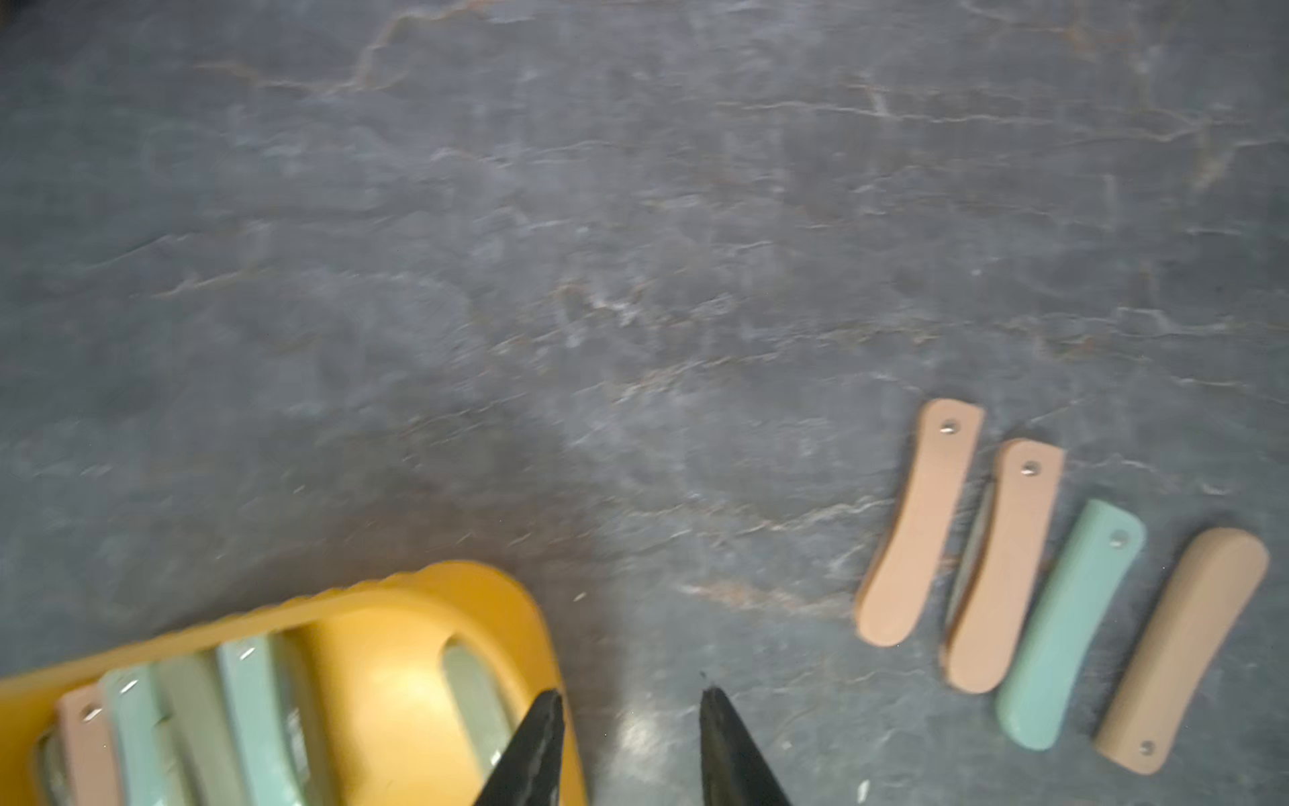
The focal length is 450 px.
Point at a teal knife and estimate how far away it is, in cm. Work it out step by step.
Location: (1108, 539)
Endpoints: (1015, 742), (1119, 508)
Apparent size = sqrt((1119 - 1015)^2 + (742 - 508)^2) = 256 px
True size: about 9.9 cm
Depth = focal length * true size / apparent size = 450 * 9.9 / 256 = 17.4 cm
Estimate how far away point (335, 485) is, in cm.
20.7
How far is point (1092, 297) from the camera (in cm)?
19.1
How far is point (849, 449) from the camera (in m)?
0.196
